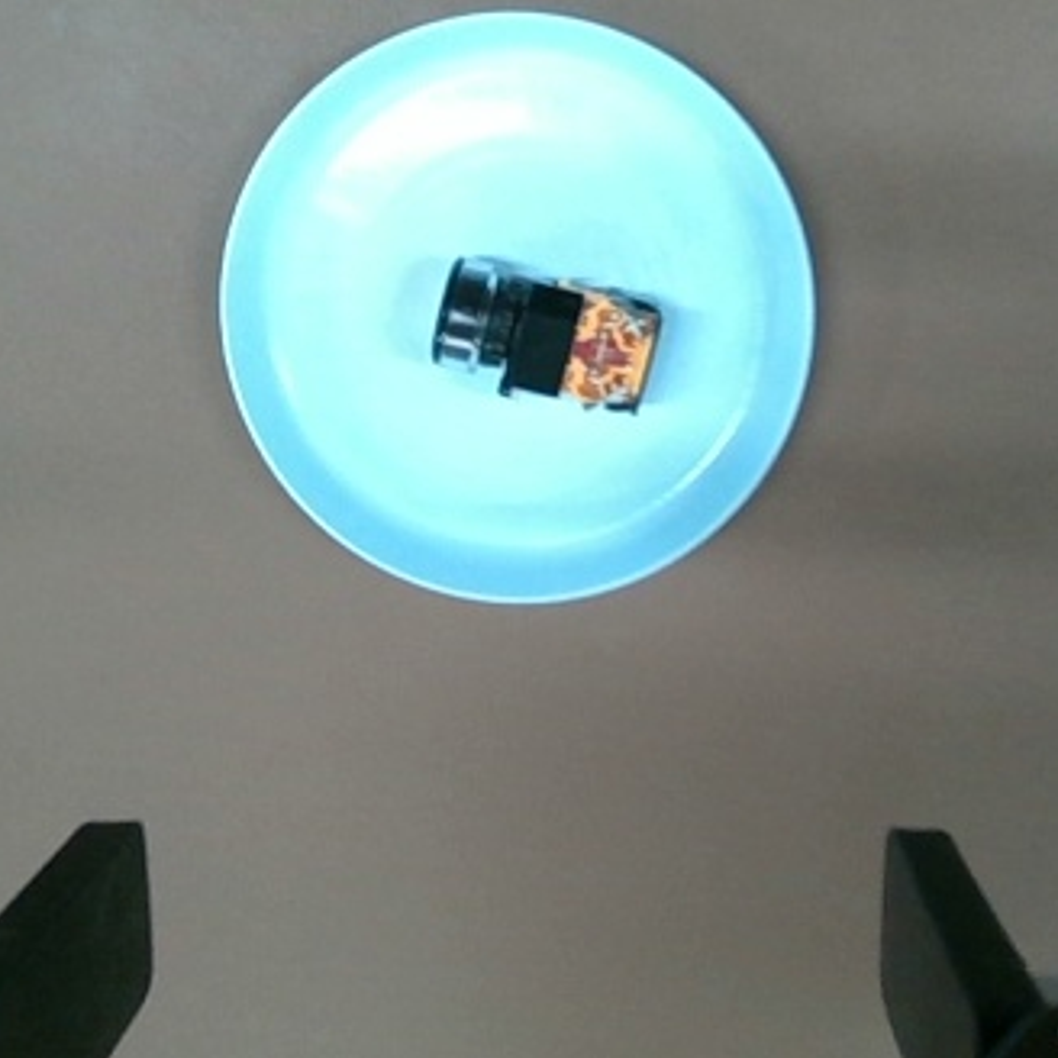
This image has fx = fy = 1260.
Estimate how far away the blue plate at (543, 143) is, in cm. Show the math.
Real size ≈ 18.6 cm
Opposite edges: (516, 14), (516, 601)
Apparent size = 601 − 14 = 587 px
Depth = focal length × real size ÷ apparent size = 1260 × 18.6 ÷ 587 = 39.9 cm
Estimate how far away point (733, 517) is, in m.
0.421
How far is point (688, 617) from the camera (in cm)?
42.8
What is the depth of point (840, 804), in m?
0.441
